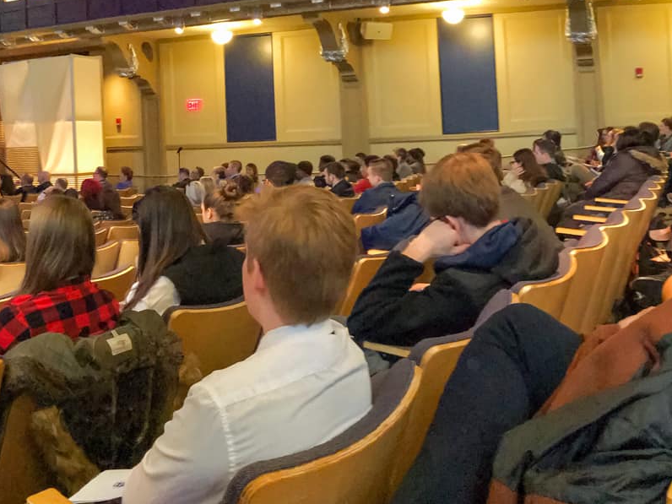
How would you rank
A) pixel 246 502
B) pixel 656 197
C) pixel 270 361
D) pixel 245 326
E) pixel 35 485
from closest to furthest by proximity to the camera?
pixel 246 502 → pixel 270 361 → pixel 35 485 → pixel 245 326 → pixel 656 197

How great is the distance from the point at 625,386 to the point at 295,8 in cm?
1068

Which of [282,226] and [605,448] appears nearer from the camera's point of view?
[605,448]

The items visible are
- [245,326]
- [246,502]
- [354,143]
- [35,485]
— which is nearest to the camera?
[246,502]

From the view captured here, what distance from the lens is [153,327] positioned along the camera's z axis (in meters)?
2.10

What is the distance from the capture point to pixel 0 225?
11.6 feet

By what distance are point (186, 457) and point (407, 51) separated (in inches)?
481

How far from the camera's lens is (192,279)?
8.76ft

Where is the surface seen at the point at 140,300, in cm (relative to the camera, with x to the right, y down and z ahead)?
(-59, 15, 267)

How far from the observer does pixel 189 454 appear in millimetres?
1258

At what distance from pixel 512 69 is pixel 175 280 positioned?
1075cm

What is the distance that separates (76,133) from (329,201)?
1192cm

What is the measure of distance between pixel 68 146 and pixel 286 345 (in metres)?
12.1

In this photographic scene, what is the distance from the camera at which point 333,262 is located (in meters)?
1.38

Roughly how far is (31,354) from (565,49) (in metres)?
11.6

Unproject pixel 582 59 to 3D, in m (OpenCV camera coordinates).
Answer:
(3.15, -2.53, 12.31)

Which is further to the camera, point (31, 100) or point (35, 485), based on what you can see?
point (31, 100)

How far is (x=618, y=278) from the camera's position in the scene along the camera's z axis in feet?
14.2

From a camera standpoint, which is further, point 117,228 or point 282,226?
point 117,228

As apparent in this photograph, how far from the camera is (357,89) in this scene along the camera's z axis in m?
13.0

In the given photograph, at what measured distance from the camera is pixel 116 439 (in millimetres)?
2005

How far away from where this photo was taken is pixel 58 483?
197 centimetres

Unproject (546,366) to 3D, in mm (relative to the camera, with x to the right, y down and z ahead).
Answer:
(300, 167, 1394)
